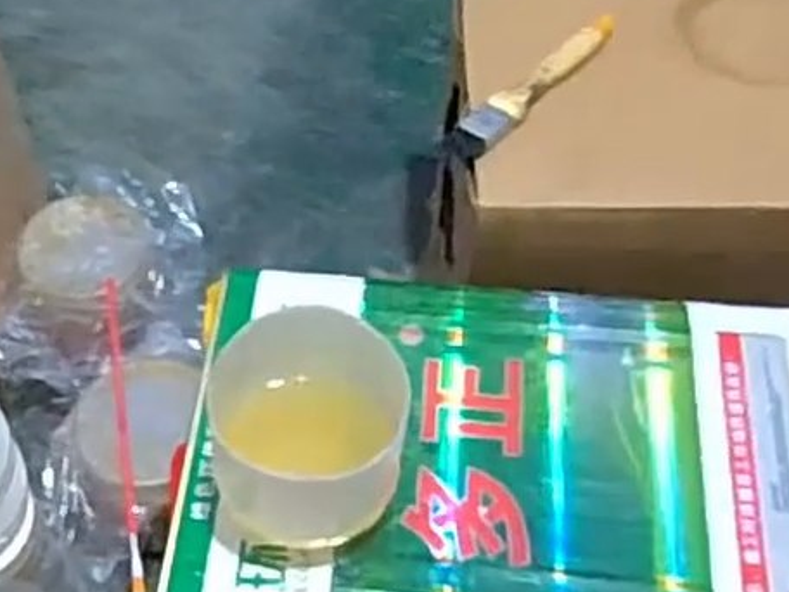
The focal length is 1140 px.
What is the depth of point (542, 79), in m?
0.705
